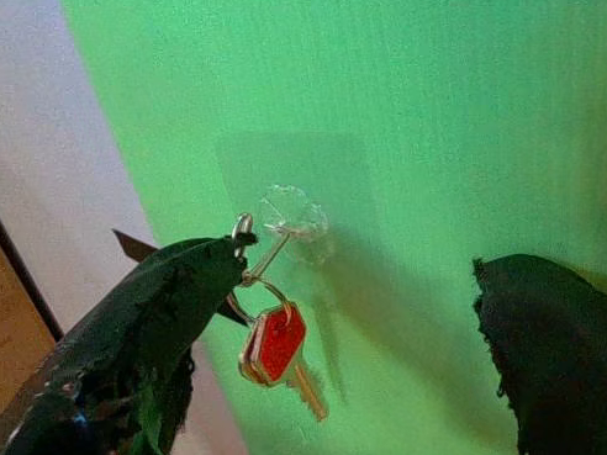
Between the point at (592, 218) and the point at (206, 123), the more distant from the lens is the point at (206, 123).
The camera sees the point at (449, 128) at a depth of 9 cm.
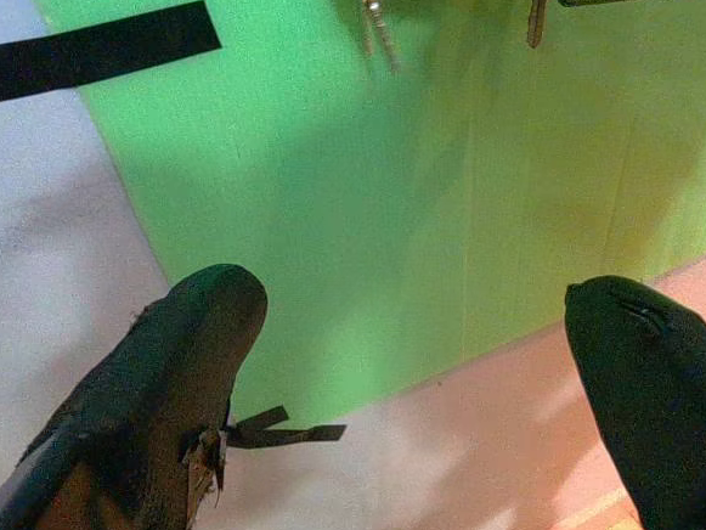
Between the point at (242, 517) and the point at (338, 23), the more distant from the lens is the point at (242, 517).
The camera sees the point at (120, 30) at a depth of 17 cm.
